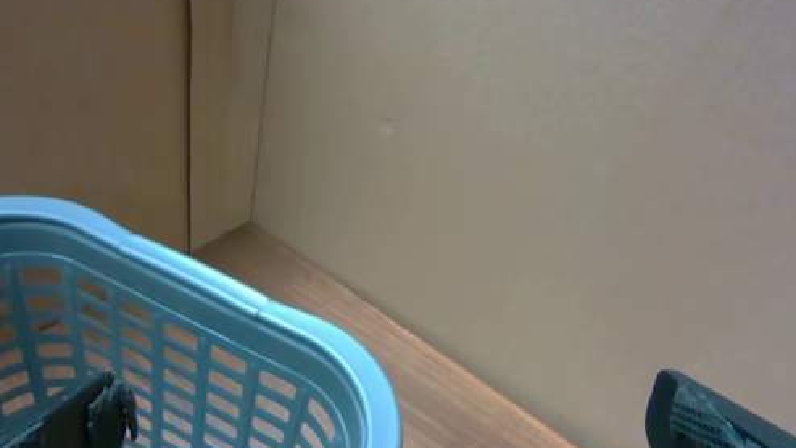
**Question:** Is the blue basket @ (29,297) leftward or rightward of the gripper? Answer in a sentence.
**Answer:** With respect to the fingers, the blue basket @ (29,297) is located on the left.

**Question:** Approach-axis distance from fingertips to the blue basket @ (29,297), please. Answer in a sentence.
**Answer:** Counting only the direction the gripper points, the blue basket @ (29,297) is ahead of the jaw tips by 8.8in.

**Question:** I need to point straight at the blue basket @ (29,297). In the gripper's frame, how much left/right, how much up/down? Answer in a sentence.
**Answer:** The in-plane displacement from the gripper axis to the blue basket @ (29,297) amounts to 9.7in to the left and 5.3in down.

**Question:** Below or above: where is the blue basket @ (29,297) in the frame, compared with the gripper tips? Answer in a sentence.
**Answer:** The blue basket @ (29,297) appears above the gripper tips in the frame.

